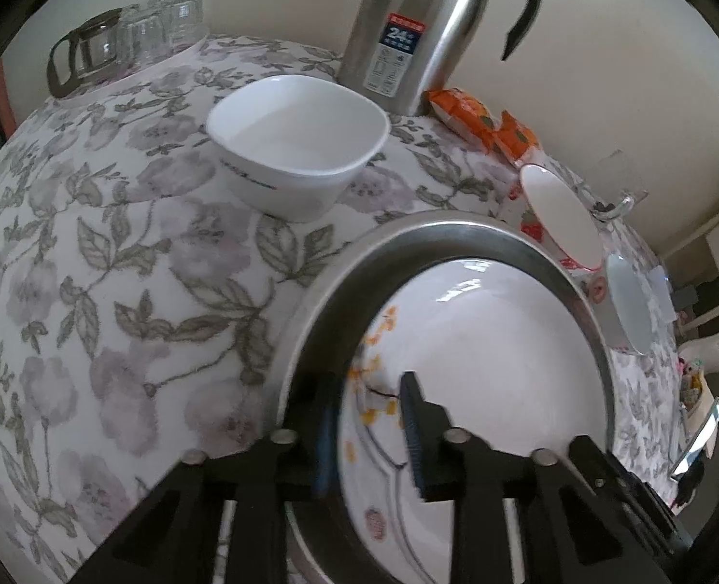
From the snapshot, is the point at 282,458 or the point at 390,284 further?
the point at 390,284

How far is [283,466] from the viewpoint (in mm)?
68

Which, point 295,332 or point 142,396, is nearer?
point 295,332

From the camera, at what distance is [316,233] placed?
199mm

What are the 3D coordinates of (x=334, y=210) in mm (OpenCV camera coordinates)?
(-18, -60, 212)

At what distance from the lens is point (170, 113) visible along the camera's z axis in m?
0.214

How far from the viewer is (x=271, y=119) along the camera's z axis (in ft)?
0.654

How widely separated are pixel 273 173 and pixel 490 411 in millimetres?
181

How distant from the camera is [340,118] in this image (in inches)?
7.74

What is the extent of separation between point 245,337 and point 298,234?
0.077 meters

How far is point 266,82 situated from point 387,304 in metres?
0.185

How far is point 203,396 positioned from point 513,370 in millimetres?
184

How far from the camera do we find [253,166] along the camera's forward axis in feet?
0.459

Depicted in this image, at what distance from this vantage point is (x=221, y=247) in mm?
176

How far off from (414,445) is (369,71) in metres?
0.329

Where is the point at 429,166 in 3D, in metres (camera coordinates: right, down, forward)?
(0.066, -0.120, 0.260)

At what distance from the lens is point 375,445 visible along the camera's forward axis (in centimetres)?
11.4

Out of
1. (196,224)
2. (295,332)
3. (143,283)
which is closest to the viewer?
(295,332)

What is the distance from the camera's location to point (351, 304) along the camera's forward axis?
0.392 feet

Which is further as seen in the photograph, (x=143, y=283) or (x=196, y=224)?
(x=196, y=224)

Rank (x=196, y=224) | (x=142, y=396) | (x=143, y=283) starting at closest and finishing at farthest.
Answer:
(x=142, y=396) < (x=143, y=283) < (x=196, y=224)

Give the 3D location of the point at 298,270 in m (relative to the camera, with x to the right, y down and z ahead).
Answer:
(-0.039, -0.014, 0.184)

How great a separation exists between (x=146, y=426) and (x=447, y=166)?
0.325 metres
